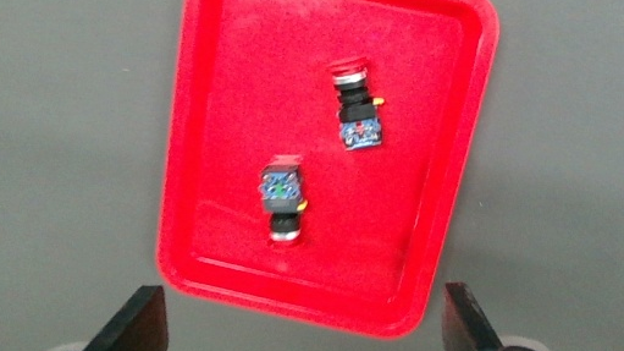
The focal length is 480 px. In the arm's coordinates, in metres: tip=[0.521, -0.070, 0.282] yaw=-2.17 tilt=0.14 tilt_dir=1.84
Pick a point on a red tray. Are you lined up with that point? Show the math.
Red tray: at (271, 17)
Spot straight below the gripper: (351, 145)
Offset right in the image ≈ -0.071 m
Offset up in the image ≈ 0.117 m
Image right, in the arm's axes = (cos(yaw), sin(yaw)) = (cos(-2.17), sin(-2.17)) = (-0.564, -0.826)
Image up, in the arm's axes = (-sin(yaw), cos(yaw)) = (0.826, -0.564)
Move = offset right * image right + offset up * image up = -0.071 * (-0.564, -0.826) + 0.117 * (0.826, -0.564) = (0.137, -0.007) m
Target = tip + move = (0.521, -0.070) + (0.137, -0.007) = (0.658, -0.077) m
Length of the move = sqrt(0.137^2 + (-0.007)^2) = 0.137 m
Lined up (within 0.02 m)? 0.137 >= 0.02, so no
